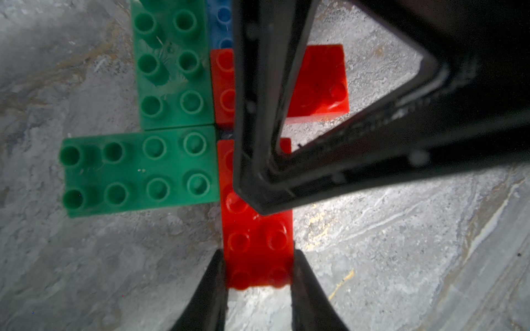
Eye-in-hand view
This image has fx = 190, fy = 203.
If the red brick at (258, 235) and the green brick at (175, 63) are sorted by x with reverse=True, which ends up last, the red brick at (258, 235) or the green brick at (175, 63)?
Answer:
the green brick
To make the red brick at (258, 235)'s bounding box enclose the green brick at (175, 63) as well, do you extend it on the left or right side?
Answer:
left
